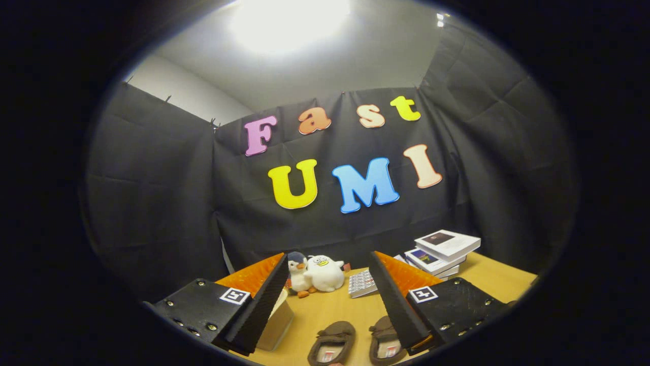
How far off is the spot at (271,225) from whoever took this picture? 98.8 centimeters
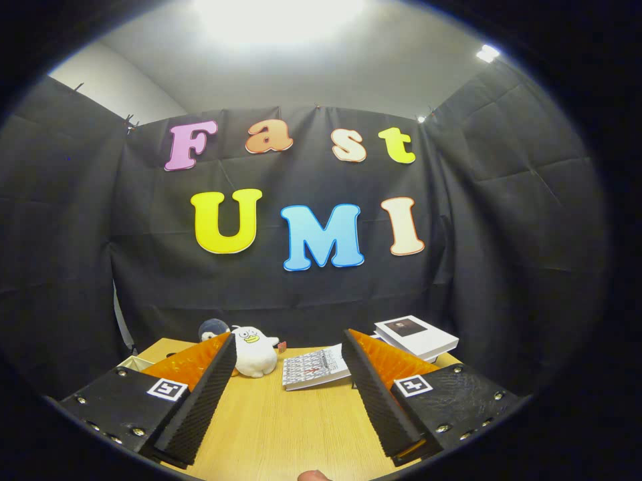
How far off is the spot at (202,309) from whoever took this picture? 82.8 centimeters
